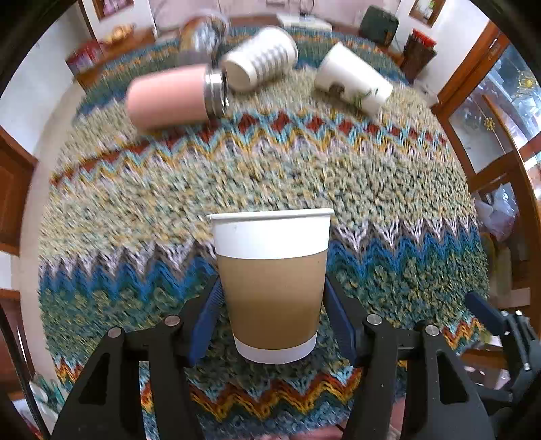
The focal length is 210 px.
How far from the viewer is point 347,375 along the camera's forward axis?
0.479 ft

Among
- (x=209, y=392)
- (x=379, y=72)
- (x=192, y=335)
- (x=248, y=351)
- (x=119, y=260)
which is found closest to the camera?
(x=192, y=335)

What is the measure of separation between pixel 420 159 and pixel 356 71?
0.460 feet

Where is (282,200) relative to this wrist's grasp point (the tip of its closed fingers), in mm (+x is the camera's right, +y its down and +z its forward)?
(10, -57, 53)

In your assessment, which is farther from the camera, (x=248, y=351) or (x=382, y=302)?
(x=382, y=302)

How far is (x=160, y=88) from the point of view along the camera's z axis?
0.148 meters

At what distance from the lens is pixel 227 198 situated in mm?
182

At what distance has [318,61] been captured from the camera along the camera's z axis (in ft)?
0.840

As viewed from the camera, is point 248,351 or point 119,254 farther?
point 119,254

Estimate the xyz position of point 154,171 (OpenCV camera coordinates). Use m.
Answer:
(-0.121, -0.056, 0.185)

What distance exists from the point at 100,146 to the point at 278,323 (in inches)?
11.57

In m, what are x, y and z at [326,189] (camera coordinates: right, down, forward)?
(0.052, -0.035, 0.191)

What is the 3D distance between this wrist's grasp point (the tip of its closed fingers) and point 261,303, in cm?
4.0

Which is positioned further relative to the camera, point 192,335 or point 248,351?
point 248,351

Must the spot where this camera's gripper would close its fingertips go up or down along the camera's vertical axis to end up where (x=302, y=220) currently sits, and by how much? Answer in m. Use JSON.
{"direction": "up", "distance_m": 0.037}

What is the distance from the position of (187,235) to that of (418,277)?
23.1 centimetres

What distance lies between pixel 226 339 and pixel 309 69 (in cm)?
35.5

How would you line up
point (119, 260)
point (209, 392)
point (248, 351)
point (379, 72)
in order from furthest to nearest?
point (379, 72) → point (119, 260) → point (209, 392) → point (248, 351)

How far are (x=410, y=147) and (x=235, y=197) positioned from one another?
23.4 centimetres

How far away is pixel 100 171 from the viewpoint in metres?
0.183

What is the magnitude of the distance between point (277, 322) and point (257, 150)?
0.162 meters

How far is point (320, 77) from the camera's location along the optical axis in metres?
0.193

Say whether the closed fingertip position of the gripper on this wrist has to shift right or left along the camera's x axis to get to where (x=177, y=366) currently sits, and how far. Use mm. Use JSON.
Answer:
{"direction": "left", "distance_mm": 31}

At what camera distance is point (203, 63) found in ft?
0.679

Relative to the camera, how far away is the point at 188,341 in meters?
0.066

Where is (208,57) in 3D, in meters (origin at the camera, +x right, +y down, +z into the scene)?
(-0.084, -0.225, 0.200)

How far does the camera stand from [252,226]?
0.276ft
